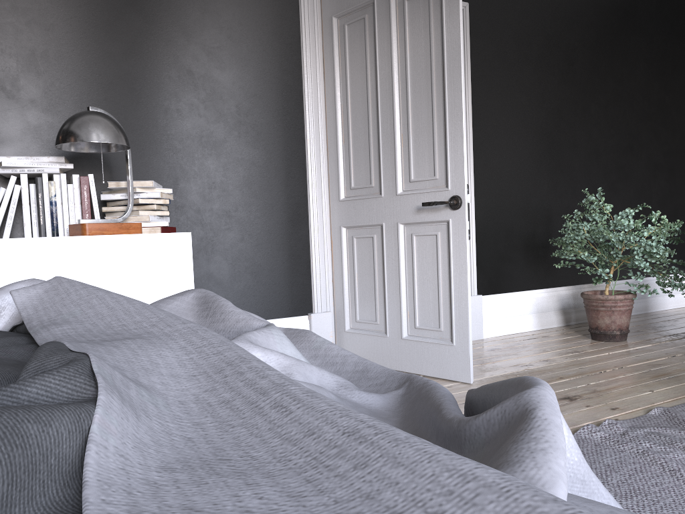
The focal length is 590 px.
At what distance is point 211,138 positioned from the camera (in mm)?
3544

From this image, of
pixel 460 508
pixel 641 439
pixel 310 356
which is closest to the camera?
pixel 460 508

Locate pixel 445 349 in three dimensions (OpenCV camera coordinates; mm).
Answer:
(576, 449, 3325)

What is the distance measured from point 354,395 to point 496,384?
23 centimetres

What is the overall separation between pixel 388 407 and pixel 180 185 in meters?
2.94

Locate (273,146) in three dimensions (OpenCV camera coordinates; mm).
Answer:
(-432, -772, 3735)

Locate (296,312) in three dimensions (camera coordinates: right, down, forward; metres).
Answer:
(-0.30, 0.28, 3.84)

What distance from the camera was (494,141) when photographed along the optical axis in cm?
461

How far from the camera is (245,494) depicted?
1.12ft

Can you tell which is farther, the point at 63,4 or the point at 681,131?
the point at 681,131

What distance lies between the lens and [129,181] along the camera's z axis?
285 centimetres

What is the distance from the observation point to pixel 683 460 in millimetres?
2071

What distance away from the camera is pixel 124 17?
3288 millimetres

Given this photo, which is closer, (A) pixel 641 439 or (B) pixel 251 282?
(A) pixel 641 439

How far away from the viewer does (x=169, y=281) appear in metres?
2.80

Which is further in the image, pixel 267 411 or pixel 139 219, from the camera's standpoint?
pixel 139 219

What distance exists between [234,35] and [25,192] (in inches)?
61.6

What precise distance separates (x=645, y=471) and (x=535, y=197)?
3.17 meters

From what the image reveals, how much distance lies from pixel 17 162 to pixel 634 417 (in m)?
3.00

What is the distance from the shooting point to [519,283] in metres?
4.78

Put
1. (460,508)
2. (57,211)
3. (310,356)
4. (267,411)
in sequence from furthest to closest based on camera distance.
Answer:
(57,211)
(310,356)
(267,411)
(460,508)

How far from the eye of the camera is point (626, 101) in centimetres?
535

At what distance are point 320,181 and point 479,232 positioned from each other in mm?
1415
